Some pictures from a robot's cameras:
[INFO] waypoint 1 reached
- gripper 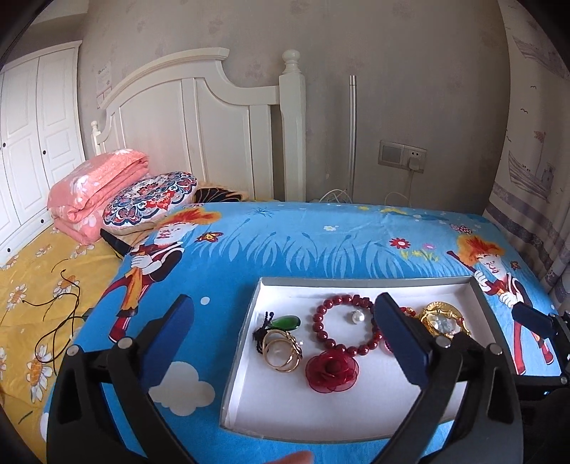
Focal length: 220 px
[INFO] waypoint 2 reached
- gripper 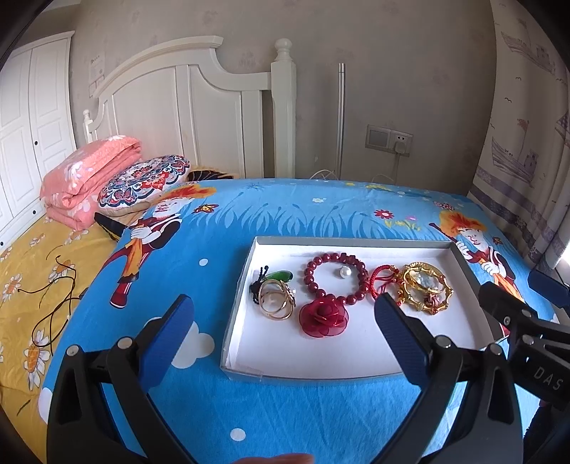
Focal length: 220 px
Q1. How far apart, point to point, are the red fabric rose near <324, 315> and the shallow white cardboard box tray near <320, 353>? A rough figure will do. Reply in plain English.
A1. Measured point to point, the red fabric rose near <324, 315> and the shallow white cardboard box tray near <320, 353> are 37 millimeters apart.

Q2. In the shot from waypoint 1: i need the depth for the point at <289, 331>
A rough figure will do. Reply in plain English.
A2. The range from the camera to the point at <289, 331> is 214 millimeters.

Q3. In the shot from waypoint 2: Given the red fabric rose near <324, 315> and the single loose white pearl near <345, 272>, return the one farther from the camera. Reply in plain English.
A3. Seen from the camera, of the red fabric rose near <324, 315> and the single loose white pearl near <345, 272> the further one is the single loose white pearl.

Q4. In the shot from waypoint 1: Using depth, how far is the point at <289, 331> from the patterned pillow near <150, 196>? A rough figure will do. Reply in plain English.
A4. The straight-line distance between the point at <289, 331> and the patterned pillow near <150, 196> is 598 millimeters.

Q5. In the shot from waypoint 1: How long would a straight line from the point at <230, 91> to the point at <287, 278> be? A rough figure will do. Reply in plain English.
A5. Going straight from the point at <230, 91> to the point at <287, 278> covers 745 millimeters.

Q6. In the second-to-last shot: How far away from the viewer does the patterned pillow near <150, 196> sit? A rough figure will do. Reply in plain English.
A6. The z-distance from the camera to the patterned pillow near <150, 196> is 581 millimeters.

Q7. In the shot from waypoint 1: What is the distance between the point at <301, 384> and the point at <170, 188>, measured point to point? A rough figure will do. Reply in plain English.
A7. The direct distance between the point at <301, 384> and the point at <170, 188> works out to 656 millimeters.

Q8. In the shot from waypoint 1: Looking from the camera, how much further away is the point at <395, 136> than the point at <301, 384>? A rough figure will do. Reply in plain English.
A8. The additional distance from the camera to the point at <395, 136>, beyond the point at <301, 384>, is 458 millimeters.

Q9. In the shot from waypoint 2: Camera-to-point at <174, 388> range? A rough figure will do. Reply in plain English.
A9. The camera's distance to the point at <174, 388> comes out to 147 millimeters.

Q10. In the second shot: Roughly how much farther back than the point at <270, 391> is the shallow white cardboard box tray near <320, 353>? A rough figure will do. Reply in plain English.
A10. The shallow white cardboard box tray near <320, 353> is more remote from the camera than the point at <270, 391> by 27 millimeters.

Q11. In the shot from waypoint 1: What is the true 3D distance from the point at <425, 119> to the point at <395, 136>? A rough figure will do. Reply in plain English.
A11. Measured in 3D, the distance from the point at <425, 119> to the point at <395, 136> is 135 millimeters.

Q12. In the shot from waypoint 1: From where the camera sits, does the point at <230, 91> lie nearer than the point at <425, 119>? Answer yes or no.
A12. no

